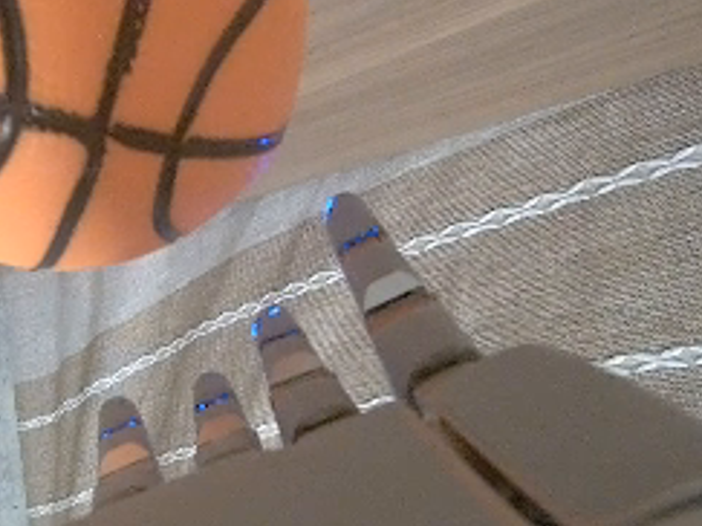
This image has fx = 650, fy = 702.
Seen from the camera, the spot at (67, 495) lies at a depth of 70.4cm.
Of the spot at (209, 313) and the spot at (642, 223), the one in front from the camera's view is the spot at (642, 223).
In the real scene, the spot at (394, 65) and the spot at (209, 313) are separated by 33.2cm, point to point.
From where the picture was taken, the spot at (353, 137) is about 46.5cm away.
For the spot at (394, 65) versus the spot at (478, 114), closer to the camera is the spot at (394, 65).
